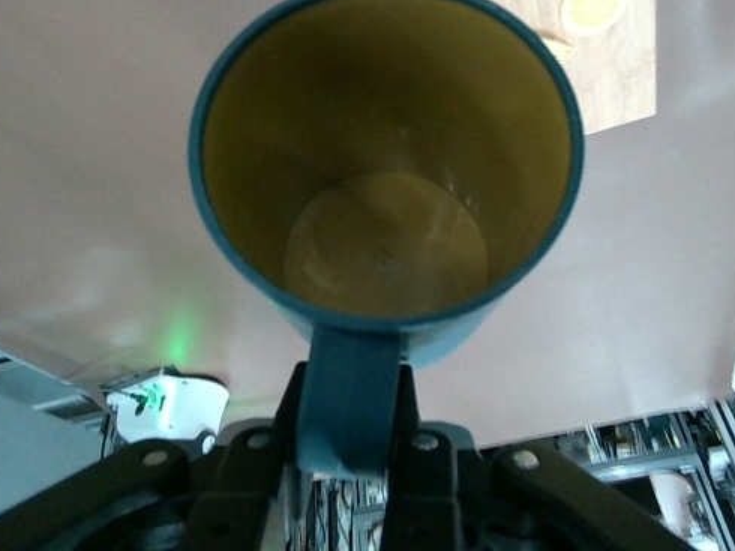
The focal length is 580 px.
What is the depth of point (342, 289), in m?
0.19
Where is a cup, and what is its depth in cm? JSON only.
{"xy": [387, 131], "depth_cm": 18.7}
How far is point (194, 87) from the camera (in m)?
0.57
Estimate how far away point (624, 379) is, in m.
1.23
